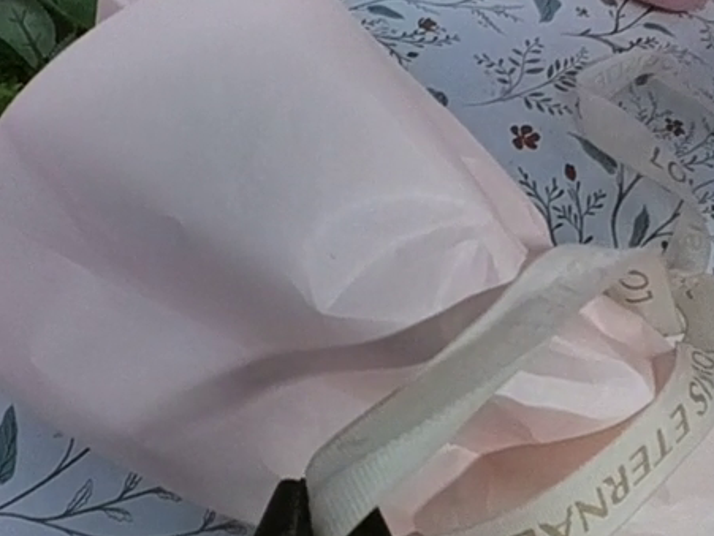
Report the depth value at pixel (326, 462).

Around 86 mm

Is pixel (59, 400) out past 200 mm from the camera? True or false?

False

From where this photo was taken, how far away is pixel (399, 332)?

Around 122 mm

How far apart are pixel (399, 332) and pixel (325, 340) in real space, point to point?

Around 17 mm

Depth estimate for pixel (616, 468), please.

Around 123 mm

